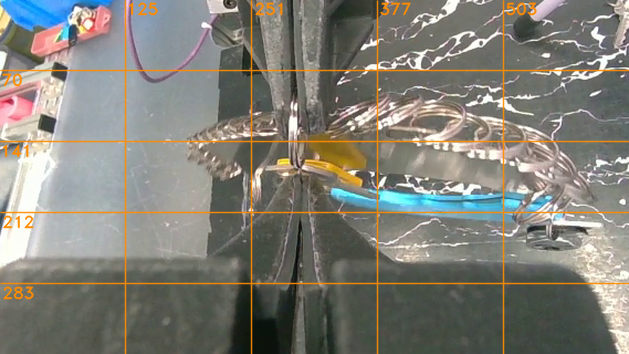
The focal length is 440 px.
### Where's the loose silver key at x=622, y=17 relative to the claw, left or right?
Right, judging by the image.

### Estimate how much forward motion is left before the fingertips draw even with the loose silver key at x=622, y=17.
Something like 26.9 cm.

